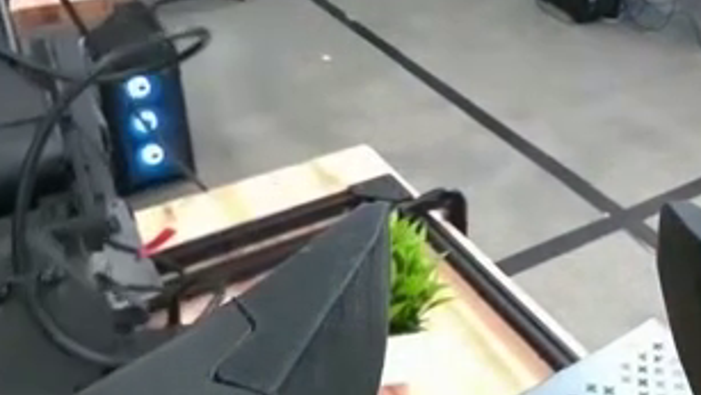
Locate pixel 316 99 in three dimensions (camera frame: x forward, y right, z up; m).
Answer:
(3.018, -0.128, 0.398)

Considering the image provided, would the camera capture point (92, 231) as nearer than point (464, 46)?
Yes

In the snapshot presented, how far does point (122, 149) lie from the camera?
2.343 meters

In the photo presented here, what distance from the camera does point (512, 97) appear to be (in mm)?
2950

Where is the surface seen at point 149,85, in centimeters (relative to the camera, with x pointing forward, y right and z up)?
(229.4, -58.2, 33.7)

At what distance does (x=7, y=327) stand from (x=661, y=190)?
7.567 feet

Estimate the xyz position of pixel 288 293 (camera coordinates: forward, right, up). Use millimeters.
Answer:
(79, -6, -9)

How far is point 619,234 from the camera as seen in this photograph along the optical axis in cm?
219.4

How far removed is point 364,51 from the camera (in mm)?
3380

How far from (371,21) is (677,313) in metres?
3.709

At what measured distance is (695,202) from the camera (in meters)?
2.304

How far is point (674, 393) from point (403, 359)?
264 mm

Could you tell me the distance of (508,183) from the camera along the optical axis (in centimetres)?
245.8

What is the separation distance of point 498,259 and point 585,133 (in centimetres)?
81.2

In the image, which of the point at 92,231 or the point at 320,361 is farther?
the point at 92,231

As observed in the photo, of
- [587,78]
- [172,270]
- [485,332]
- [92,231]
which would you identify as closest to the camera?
[92,231]

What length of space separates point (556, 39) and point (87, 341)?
10.874ft

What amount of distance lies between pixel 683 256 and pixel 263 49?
3.454 m

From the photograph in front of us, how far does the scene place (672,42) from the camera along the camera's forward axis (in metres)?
3.332

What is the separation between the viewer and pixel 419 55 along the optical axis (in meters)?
3.332

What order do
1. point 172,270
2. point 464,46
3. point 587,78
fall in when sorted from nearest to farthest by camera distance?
1. point 172,270
2. point 587,78
3. point 464,46

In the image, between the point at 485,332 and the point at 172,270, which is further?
the point at 172,270

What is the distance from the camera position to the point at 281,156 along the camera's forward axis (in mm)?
2686
